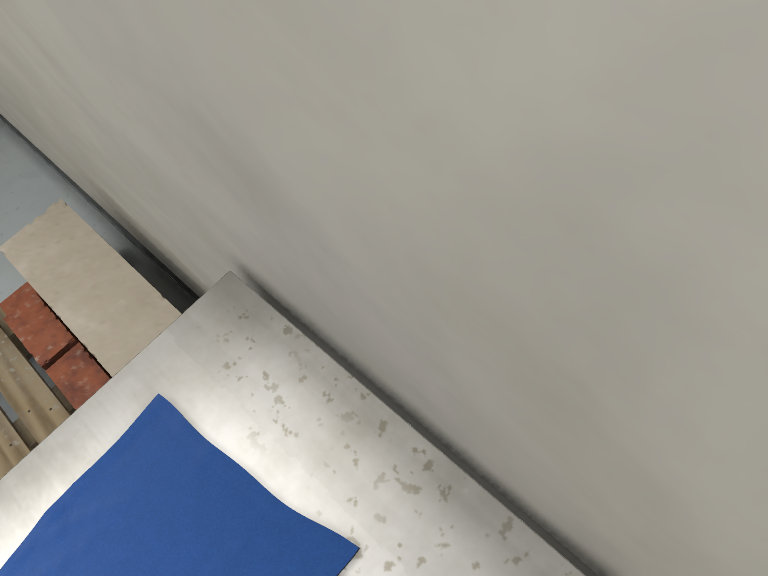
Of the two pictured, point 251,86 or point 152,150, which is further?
point 152,150

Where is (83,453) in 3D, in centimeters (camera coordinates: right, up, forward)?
(-36.7, -20.2, 83.7)

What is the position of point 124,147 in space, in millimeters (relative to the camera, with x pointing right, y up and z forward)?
(-352, 190, 929)

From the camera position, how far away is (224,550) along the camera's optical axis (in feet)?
2.427

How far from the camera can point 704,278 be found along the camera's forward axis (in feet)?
0.734

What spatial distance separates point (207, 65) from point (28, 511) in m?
0.635

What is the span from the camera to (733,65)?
159 millimetres

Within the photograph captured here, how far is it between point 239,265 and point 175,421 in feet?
0.760

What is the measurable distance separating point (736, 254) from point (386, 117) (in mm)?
159

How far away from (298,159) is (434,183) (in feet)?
0.473

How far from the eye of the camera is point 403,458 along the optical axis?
0.759 meters

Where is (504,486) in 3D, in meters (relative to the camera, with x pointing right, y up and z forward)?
(0.126, -0.208, 0.718)

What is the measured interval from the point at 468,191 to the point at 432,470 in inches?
20.01

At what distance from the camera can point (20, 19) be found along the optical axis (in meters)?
0.797

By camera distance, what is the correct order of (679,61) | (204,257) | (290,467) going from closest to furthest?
1. (679,61)
2. (290,467)
3. (204,257)

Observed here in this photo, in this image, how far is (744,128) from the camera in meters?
0.169

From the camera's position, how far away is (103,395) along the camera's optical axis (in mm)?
874

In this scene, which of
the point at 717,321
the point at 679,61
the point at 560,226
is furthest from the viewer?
the point at 560,226

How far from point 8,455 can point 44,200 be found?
1013 mm

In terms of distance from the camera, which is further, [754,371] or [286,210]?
[286,210]

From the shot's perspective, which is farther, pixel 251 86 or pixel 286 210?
pixel 286 210

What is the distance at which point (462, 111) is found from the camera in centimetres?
25.6

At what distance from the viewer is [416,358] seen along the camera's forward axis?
0.591m
